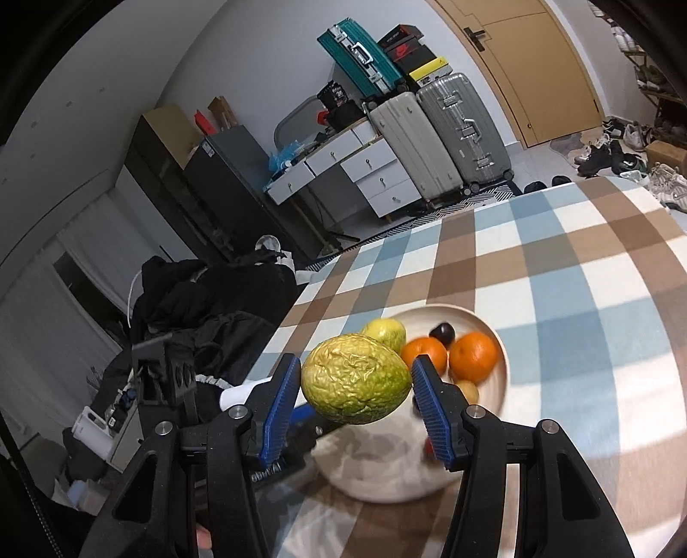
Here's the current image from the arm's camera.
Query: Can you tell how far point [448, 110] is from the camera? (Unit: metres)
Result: 1.349 metres
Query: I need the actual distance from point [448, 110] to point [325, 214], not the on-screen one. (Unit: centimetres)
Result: 171.8 centimetres
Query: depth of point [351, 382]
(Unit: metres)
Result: 0.106 metres
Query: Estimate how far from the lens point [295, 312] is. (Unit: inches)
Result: 22.0 inches
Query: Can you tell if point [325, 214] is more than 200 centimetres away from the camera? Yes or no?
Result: yes
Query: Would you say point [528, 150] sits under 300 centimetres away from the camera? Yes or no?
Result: yes
